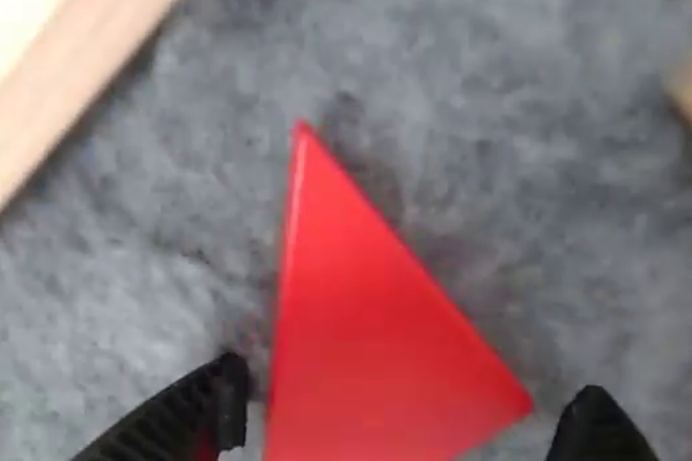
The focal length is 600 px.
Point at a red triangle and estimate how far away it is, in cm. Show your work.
Position in the image: (373, 359)
Edges: (273, 348), (507, 368)
Size in pixels = sqrt((507 - 273)^2 + (368 - 348)^2) = 235 px
Actual size ≈ 4.2 cm
Distance = focal length * actual size / size in pixels = 600 * 4.2 / 235 = 10.7 cm
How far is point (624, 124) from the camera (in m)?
0.092
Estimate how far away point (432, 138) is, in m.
0.094
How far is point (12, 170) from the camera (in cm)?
8.9
